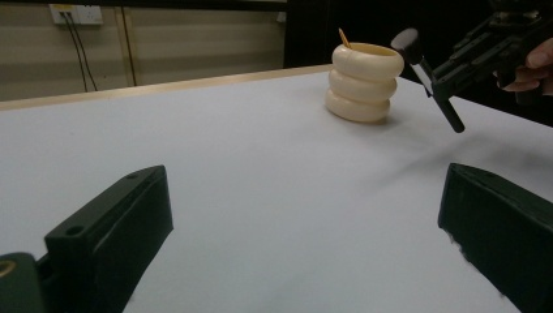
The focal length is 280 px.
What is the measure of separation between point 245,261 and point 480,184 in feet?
0.529

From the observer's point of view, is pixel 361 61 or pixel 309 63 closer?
pixel 361 61

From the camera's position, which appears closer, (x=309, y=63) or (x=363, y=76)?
(x=363, y=76)

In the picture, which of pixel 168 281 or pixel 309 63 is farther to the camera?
pixel 309 63

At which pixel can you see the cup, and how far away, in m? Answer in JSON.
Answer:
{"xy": [364, 81], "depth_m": 0.391}

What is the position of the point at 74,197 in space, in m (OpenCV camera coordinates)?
(-0.170, 0.034, 0.237)

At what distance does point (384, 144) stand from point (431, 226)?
0.480ft

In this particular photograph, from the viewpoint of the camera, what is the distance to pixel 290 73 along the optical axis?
66.9cm

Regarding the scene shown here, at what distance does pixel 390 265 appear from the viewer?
212mm

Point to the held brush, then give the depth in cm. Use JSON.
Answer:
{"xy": [410, 43], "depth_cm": 27.4}

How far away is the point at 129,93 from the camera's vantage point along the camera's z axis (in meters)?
0.482

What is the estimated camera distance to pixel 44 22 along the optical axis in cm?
111.4

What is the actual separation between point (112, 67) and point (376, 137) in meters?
1.389

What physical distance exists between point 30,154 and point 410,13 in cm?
117.2

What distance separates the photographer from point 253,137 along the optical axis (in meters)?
0.355

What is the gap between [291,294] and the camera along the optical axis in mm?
186

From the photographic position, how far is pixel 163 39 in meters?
1.435

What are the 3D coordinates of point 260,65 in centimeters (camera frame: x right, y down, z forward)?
(-10.7, -59.5, 184.9)

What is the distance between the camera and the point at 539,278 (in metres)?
0.064
